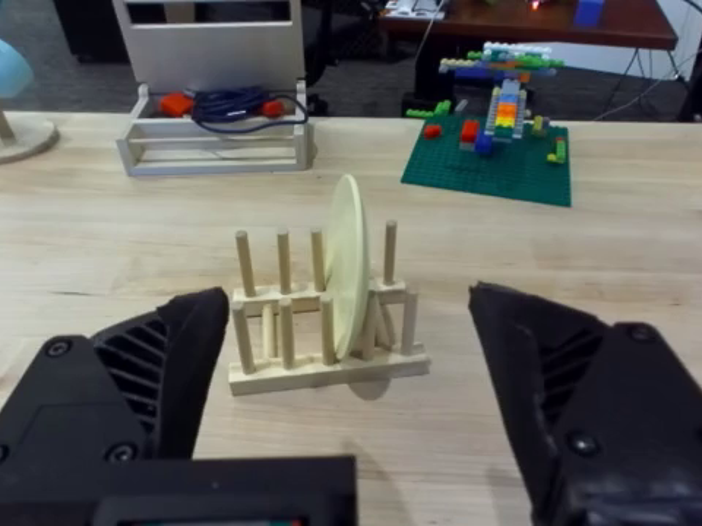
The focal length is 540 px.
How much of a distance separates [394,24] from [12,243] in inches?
42.31

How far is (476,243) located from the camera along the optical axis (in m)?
0.456

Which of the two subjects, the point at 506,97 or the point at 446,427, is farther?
the point at 506,97

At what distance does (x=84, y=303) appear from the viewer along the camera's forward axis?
0.403 meters

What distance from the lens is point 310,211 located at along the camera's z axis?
0.493 metres

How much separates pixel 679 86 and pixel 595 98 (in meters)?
0.410

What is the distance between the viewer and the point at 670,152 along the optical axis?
57.0 cm

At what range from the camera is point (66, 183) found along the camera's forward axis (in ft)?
1.744

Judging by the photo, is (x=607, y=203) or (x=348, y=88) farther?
(x=348, y=88)

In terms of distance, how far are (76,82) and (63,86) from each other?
3.05 inches

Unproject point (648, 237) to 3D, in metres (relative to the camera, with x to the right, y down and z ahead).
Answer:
(0.255, -0.022, 0.460)

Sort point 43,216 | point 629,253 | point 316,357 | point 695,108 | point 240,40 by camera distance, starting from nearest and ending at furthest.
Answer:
point 316,357
point 629,253
point 43,216
point 240,40
point 695,108

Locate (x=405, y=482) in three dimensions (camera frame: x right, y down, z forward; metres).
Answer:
(0.030, 0.121, 0.297)

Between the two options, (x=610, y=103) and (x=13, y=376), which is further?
(x=610, y=103)

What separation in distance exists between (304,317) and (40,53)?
11.817 ft

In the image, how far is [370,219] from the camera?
0.482 meters

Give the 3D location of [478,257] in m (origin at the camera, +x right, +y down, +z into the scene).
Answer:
(0.105, -0.004, 0.441)

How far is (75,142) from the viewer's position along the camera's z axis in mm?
596

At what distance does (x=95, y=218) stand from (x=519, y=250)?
0.377 metres

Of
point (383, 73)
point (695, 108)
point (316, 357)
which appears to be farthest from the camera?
point (383, 73)

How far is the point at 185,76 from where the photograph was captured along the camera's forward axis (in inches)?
22.75

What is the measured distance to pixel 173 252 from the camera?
44.8 cm

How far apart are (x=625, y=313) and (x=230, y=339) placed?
28.6 centimetres
